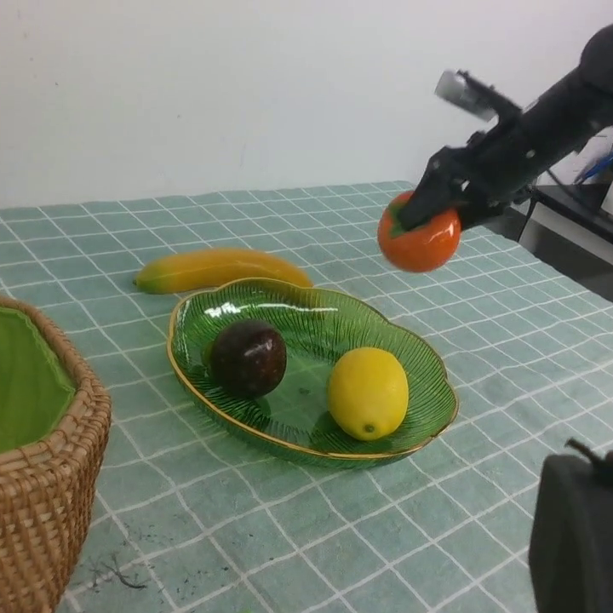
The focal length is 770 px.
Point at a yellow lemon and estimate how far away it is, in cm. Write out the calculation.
Pixel: (368, 380)
Opposite edges: (367, 347), (367, 440)
Size in the image = 440 - 347 = 93 px
Physical size ~ 7.4 cm
Depth = focal length * physical size / size in the image = 770 * 7.4 / 93 = 61.3 cm
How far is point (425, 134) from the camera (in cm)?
118.3
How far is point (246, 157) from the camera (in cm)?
98.3
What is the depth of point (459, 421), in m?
0.685
